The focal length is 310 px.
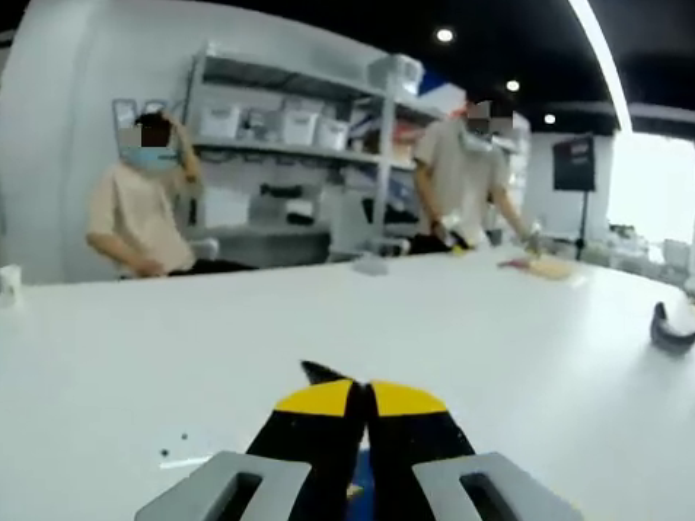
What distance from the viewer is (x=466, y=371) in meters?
0.455

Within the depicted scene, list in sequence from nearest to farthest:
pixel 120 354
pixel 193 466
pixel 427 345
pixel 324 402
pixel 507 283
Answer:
pixel 324 402 → pixel 193 466 → pixel 120 354 → pixel 427 345 → pixel 507 283

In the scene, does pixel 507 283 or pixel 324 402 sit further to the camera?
pixel 507 283

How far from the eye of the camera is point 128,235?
109.1cm

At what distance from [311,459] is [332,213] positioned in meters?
2.302

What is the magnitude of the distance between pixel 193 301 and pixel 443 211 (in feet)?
4.055

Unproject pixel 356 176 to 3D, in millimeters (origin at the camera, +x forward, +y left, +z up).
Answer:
(3048, -85, 843)

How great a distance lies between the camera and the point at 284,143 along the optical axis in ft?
6.422

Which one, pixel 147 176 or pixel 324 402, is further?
pixel 147 176

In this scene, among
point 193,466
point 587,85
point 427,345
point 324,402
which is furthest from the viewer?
point 587,85

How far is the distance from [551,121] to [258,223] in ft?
17.047

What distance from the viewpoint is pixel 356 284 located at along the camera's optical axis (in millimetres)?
867

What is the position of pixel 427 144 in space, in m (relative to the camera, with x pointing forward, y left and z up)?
(1.484, -0.412, 0.596)

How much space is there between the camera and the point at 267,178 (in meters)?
2.580

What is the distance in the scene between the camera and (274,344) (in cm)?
51.0

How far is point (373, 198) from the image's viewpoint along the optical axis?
2587mm

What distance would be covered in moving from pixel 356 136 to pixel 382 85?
58.3 cm

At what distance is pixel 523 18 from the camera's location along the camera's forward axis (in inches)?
82.74

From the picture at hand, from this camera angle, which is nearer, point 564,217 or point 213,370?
point 213,370

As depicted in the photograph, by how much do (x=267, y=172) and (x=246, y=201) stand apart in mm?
563

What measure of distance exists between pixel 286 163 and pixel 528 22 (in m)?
3.032

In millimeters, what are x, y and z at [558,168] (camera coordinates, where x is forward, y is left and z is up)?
(1734, -1479, 634)

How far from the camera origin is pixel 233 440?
0.286 metres
